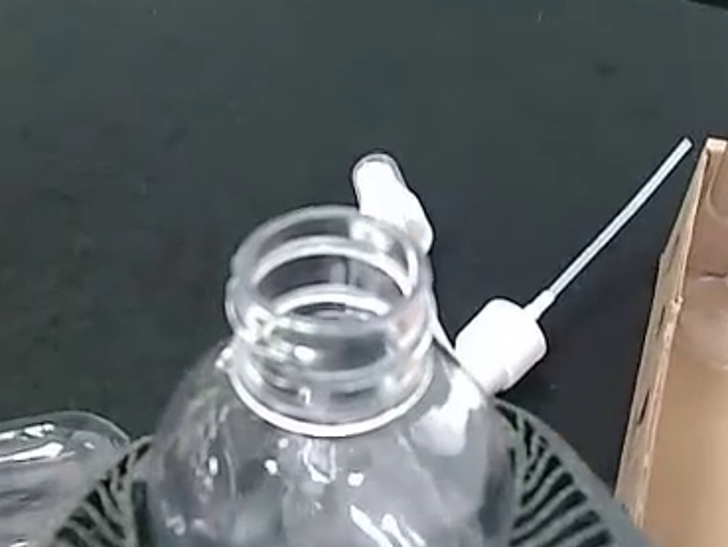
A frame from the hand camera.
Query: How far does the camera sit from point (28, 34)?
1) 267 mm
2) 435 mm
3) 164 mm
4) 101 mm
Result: 2
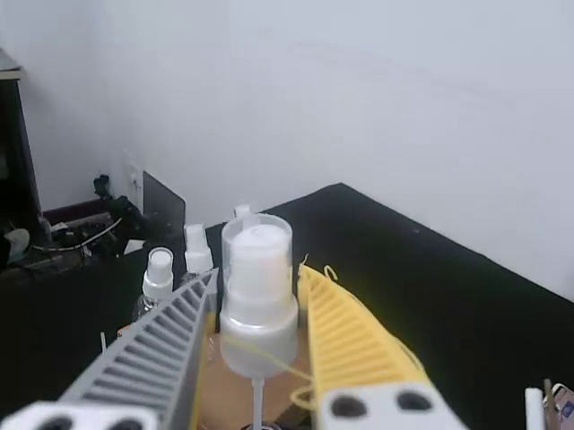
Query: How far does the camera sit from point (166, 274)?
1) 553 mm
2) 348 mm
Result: 2
